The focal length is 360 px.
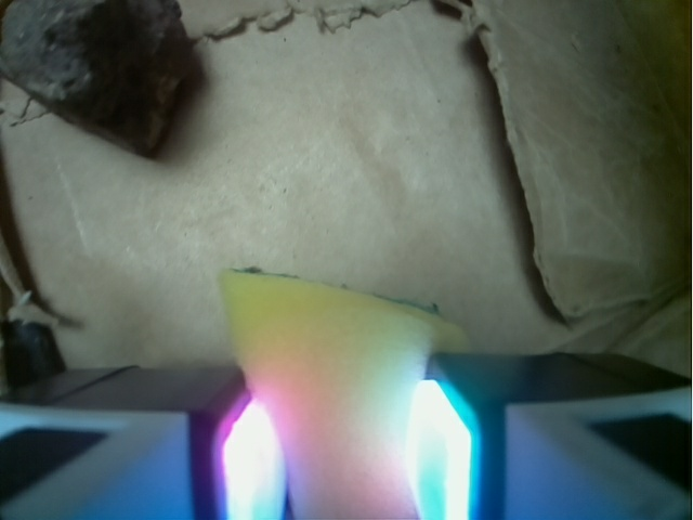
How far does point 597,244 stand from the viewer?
0.073 meters

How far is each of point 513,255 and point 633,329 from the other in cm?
3.3

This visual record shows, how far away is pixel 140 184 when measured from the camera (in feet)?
0.242

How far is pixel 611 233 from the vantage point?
74mm

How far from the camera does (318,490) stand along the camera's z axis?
0.069 meters

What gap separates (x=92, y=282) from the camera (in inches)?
2.87

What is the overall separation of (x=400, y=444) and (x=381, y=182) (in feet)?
0.175

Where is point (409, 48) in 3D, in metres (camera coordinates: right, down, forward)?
(0.018, -0.048, 0.076)

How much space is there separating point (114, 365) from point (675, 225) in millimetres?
132

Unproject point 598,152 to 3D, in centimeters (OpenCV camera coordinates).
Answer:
(6.0, -2.5, 7.6)

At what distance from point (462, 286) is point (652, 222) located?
0.160ft

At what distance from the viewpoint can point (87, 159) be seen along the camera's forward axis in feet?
0.240

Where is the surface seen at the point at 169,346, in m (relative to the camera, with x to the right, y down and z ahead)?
(-0.033, 0.017, 0.073)

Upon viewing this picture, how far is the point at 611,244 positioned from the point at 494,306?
29 millimetres

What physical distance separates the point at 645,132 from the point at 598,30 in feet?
0.092

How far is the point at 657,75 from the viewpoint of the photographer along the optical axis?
0.080m

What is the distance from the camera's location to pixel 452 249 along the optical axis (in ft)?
0.248

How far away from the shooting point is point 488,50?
2.82 inches
